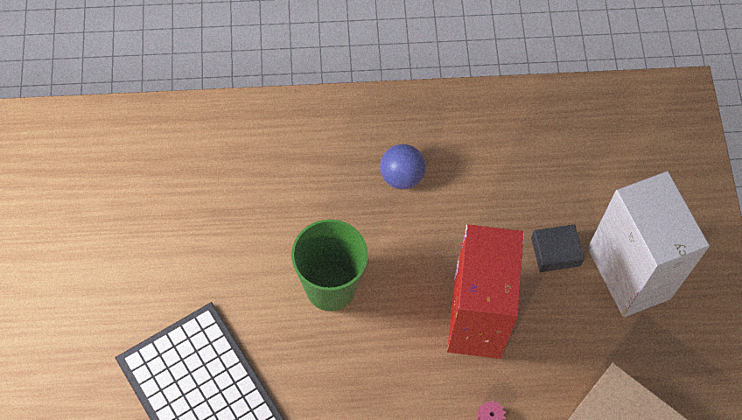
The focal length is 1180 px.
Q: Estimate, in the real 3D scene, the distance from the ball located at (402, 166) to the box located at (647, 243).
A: roughly 0.3 metres
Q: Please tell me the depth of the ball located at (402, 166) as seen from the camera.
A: I'd say 1.4 metres.
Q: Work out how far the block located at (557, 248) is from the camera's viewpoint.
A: I'd estimate 1.4 metres.
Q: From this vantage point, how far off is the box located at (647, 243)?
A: About 1.3 metres.
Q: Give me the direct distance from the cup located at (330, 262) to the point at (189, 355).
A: Estimated: 0.2 metres.
